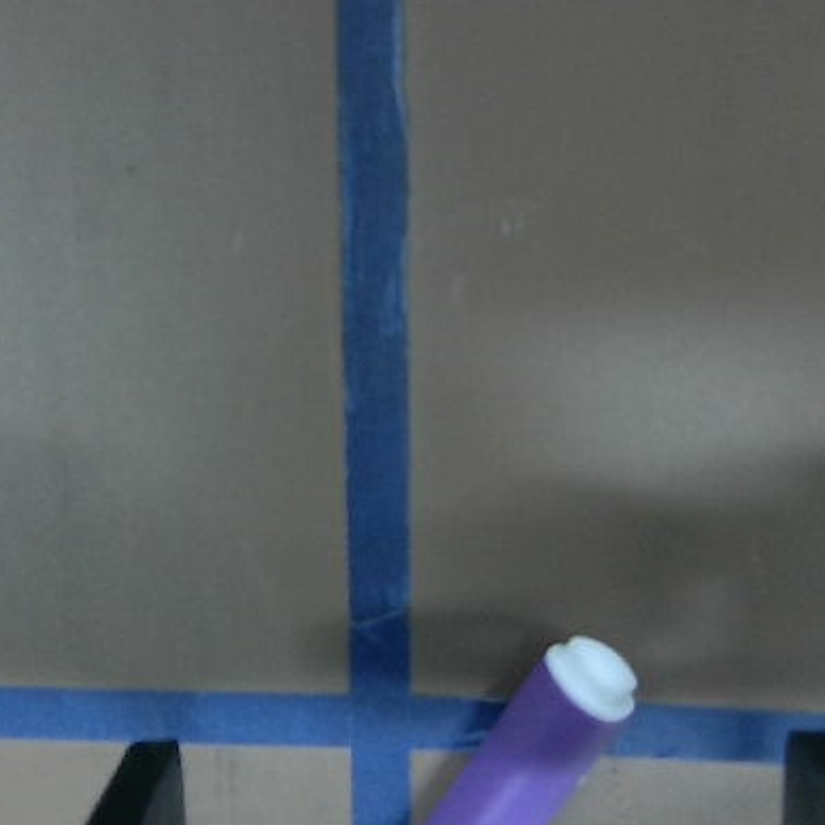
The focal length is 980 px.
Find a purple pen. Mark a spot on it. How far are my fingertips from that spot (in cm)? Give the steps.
Where the fingertips would meet: pixel (477, 756), depth ≈ 16.0 cm
Purple pen: pixel (568, 713), depth ≈ 14.5 cm
Forward = object depth − fingertip depth = 14.5 − 16.0 = -1.5 cm
Right of the fingertips ≈ 1.2 cm
Down from the fingertips ≈ -1.2 cm
Total distance = √(forward² + right² + down²) = √((-1.5)² + 1.2² + (-1.2)²) = 2.3 cm
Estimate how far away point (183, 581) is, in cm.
15.7
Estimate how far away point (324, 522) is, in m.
0.15
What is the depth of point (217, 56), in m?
0.14
